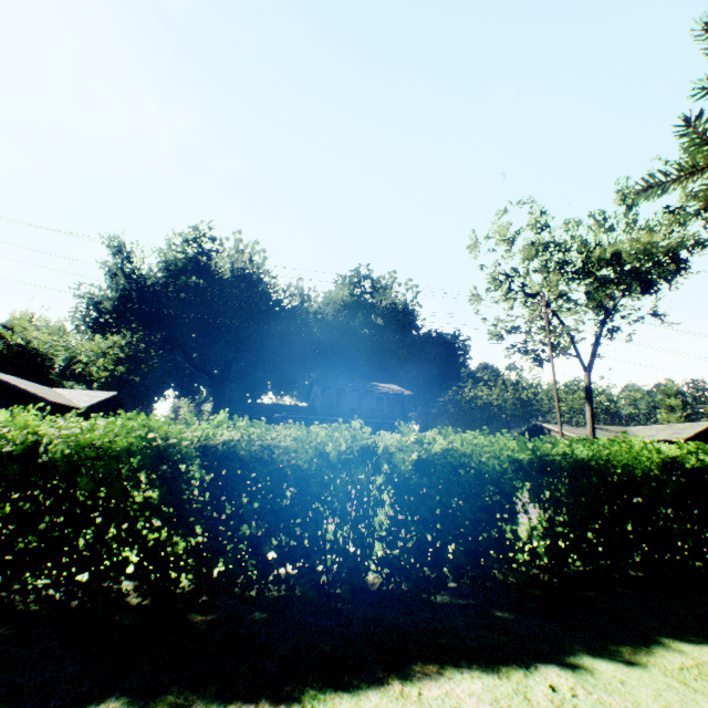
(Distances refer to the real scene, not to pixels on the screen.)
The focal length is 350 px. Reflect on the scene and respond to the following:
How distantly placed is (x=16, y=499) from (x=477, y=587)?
4.82 meters

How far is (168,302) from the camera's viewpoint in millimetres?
49219

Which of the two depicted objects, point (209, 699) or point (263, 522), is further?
point (263, 522)

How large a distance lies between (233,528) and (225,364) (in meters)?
53.9

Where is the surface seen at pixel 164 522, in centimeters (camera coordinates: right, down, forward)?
(-181, 161, 338)

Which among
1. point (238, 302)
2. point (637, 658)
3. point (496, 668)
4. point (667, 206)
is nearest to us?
point (496, 668)

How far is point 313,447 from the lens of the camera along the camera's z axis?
401cm

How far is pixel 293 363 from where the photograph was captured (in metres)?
50.3

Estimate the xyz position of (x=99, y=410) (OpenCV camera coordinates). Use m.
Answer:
(-23.43, 5.24, 32.53)

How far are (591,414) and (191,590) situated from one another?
31407 mm

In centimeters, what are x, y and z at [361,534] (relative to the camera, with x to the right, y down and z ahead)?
(8, 190, 371)

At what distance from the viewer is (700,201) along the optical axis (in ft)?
9.08

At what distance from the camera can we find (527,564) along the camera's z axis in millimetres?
3873

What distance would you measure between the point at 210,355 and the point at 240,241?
17.8m

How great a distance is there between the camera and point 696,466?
16.5ft

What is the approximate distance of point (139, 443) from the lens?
3.42m

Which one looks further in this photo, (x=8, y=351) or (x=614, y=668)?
(x=8, y=351)

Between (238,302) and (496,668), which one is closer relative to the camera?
(496,668)

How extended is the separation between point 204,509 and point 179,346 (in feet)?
164

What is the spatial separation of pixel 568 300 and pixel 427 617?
34.5 m

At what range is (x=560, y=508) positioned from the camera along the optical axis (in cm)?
437

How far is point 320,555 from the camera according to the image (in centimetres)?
347

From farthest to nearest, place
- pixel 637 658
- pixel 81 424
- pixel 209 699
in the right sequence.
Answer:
pixel 81 424, pixel 637 658, pixel 209 699
